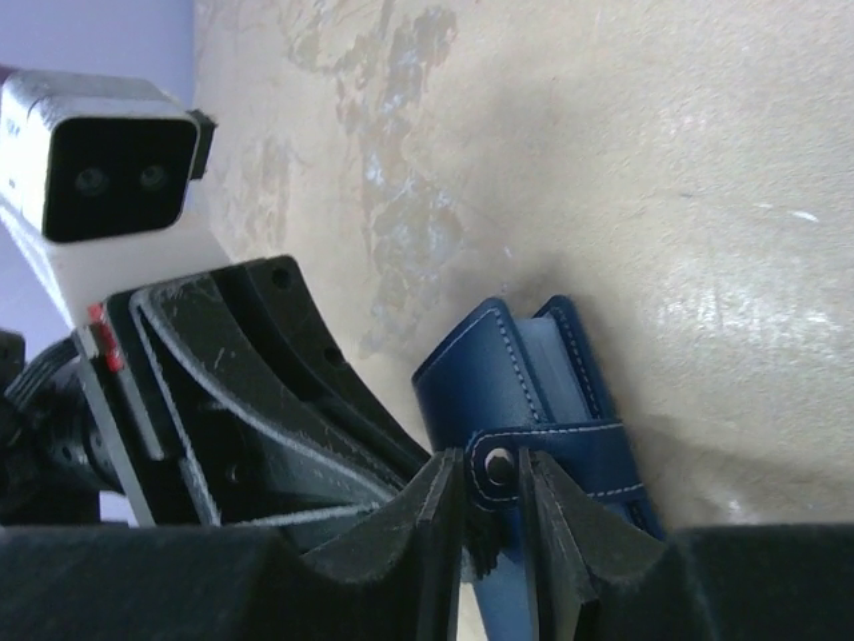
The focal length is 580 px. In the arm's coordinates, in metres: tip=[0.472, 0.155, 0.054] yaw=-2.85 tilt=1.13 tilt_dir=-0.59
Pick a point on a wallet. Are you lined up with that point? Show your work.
Wallet: at (509, 386)
Spot straight below the gripper: (511, 466)
Offset right in the picture ≈ -0.015 m
Offset up in the picture ≈ 0.019 m
Picture right, in the arm's axes = (cos(yaw), sin(yaw)) = (cos(-2.85), sin(-2.85)) = (-0.958, -0.287)
Picture up, in the arm's axes = (-sin(yaw), cos(yaw)) = (0.287, -0.958)
Move = offset right × picture right + offset up × picture up = -0.015 × (-0.958, -0.287) + 0.019 × (0.287, -0.958) = (0.020, -0.014) m
Target = tip + move = (0.472, 0.155) + (0.020, -0.014) = (0.492, 0.141) m
Distance to move = √(0.020² + (-0.014)²) = 0.024 m
Lined up (within 0.02 m)? 0.024 ≥ 0.02, so no
